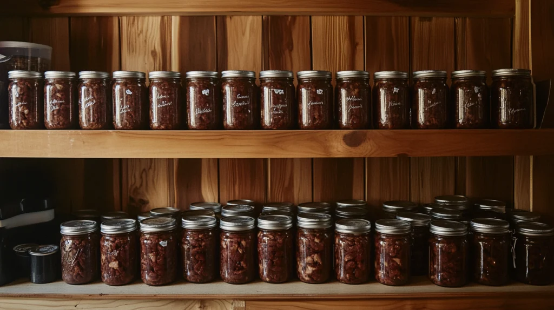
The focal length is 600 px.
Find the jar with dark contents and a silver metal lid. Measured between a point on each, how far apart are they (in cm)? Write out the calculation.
Jar with dark contents: at (314, 247), depth: about 119.4 cm
Silver metal lid: at (510, 72), depth: about 121.1 cm
Gap across the image: about 52.8 cm
Depth gap = 121.1 - 119.4 = 1.7 cm
Total distance = sqrt(gap across the image^2 + depth gap^2) = sqrt(52.8^2 + 1.7^2) = 52.8 cm
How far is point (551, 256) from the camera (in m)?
1.197
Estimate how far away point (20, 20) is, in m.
1.389
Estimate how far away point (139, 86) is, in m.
1.213
